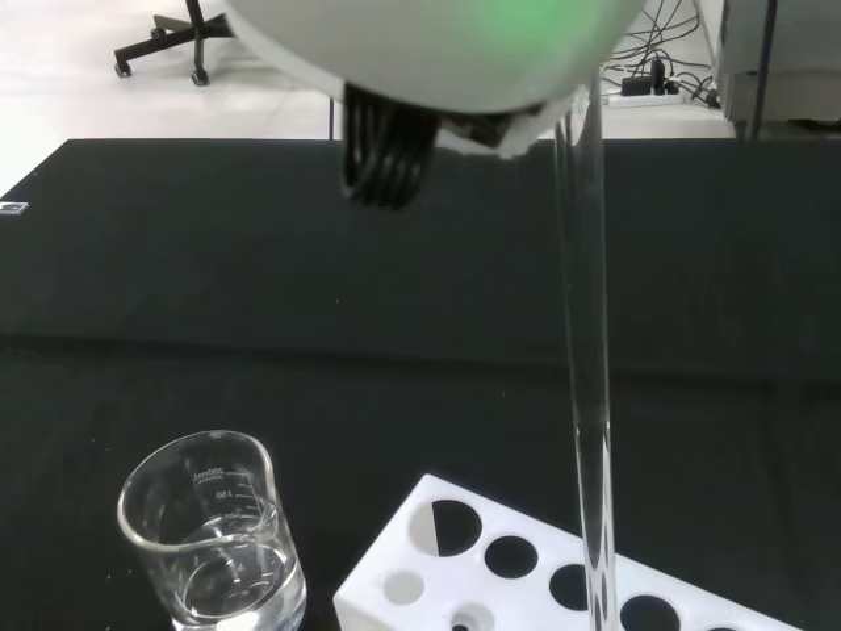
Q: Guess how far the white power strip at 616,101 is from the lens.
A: 252.5 cm
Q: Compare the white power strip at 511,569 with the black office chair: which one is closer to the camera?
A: the white power strip
